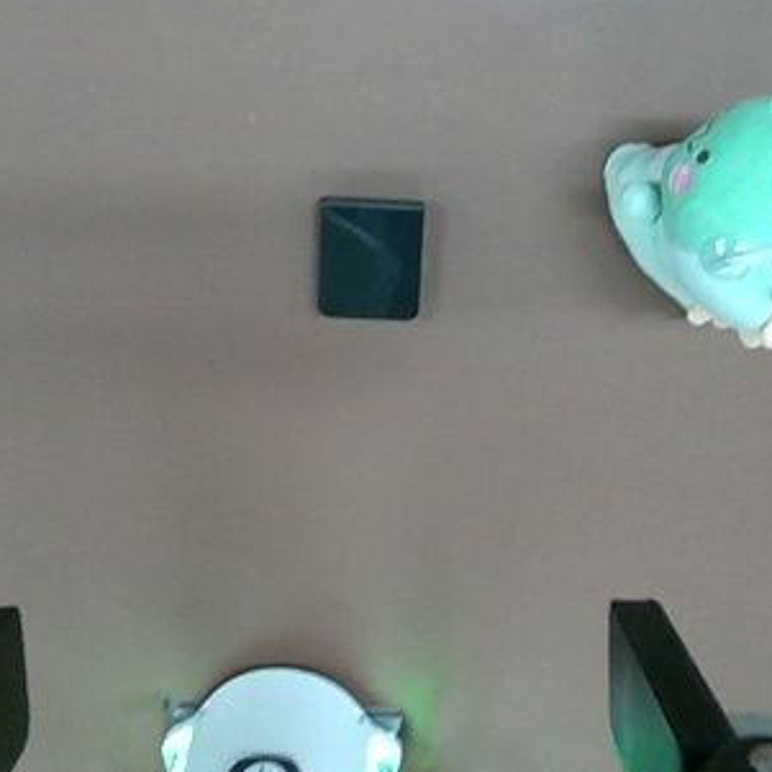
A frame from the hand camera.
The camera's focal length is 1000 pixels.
(1) I'd like to know the width of the black phone at 373,262. Report lengths in cm. Round it. Digits only.
Solution: 7
(2) Please determine how far apart the black phone at 373,262 and the green plush dinosaur at 742,219 are. Report lengths in cm. Round it. Digits only.
Solution: 26
(3) From where the camera stands, is the green plush dinosaur at 742,219 or the black phone at 373,262 closer?
Solution: green plush dinosaur
